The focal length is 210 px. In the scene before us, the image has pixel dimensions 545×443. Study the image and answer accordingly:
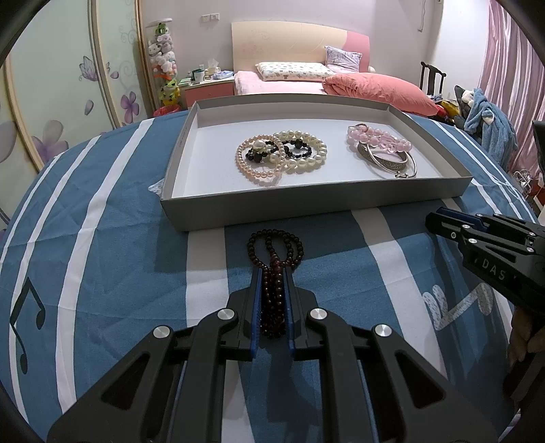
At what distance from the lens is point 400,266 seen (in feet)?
0.431

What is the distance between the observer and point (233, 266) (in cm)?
13.2

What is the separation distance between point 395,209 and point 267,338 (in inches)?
5.96

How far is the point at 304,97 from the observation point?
26.9cm

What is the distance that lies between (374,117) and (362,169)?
0.565 feet

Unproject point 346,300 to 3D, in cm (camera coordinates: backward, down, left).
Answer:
(-11.7, 4.9, -4.6)

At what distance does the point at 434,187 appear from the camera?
156mm

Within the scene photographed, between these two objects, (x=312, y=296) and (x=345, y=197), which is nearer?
(x=312, y=296)

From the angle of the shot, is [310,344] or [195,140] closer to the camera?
[310,344]

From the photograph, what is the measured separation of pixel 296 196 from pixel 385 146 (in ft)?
0.494

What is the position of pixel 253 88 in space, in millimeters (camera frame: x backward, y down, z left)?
(-1277, -943, 129)

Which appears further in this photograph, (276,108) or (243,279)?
(276,108)

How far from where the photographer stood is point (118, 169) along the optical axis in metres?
0.204

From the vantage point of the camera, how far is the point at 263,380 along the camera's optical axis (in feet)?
0.288

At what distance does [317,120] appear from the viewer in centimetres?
27.3

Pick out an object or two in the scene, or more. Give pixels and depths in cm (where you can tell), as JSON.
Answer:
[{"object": "grey tray", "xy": [259, 215], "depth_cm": 14.6}, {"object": "dark bead strand", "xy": [274, 262]}]

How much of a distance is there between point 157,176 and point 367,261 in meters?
0.208

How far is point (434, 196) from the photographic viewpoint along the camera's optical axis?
0.556 ft
